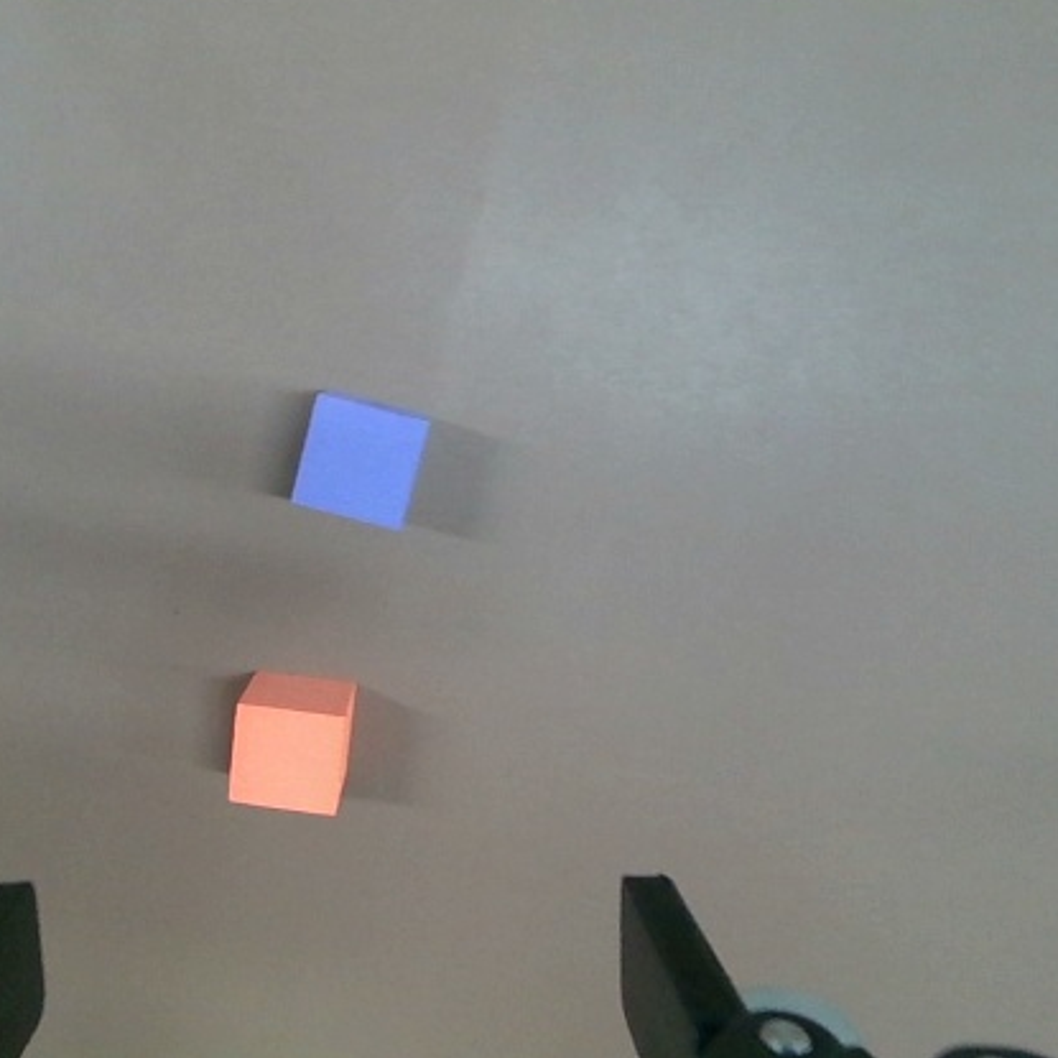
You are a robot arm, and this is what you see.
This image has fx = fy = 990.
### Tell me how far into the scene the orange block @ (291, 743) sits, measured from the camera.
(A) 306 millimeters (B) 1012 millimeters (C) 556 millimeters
(C)

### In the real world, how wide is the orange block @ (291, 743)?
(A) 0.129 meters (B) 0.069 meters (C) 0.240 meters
(B)

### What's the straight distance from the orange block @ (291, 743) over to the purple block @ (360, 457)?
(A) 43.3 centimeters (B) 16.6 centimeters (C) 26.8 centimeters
(B)

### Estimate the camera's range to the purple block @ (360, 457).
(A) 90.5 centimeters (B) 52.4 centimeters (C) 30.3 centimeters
(B)

